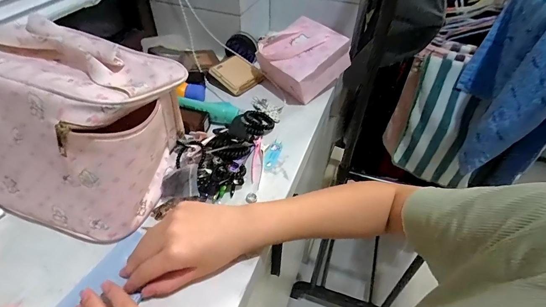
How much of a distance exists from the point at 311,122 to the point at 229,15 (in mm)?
269

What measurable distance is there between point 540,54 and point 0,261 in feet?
2.612

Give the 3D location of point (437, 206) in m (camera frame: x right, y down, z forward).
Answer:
(0.168, 0.054, 0.318)

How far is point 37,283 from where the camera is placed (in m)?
0.327

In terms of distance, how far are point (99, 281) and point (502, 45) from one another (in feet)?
2.718

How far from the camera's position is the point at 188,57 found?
0.616 m

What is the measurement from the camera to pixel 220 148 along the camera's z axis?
1.387ft

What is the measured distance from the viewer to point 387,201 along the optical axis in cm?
38.2

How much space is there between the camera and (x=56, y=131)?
28.0 centimetres

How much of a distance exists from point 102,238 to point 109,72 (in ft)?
0.592

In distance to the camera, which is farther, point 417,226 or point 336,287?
point 336,287

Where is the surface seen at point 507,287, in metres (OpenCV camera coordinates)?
(0.166, 0.094, 0.220)

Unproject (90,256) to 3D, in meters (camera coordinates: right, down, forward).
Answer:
(-0.202, 0.114, 0.345)

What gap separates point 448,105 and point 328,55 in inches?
18.26

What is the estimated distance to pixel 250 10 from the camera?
2.608 ft

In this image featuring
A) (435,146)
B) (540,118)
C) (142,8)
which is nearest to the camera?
(540,118)

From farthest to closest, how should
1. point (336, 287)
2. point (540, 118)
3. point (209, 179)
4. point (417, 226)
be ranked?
1. point (336, 287)
2. point (540, 118)
3. point (209, 179)
4. point (417, 226)

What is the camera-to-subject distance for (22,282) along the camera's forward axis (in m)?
0.328

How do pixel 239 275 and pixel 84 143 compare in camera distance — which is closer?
pixel 84 143

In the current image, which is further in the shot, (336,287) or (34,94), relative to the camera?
(336,287)

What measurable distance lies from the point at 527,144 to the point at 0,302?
0.758 metres

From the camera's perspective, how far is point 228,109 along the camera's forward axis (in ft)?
1.650

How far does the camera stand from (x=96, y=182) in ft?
1.004
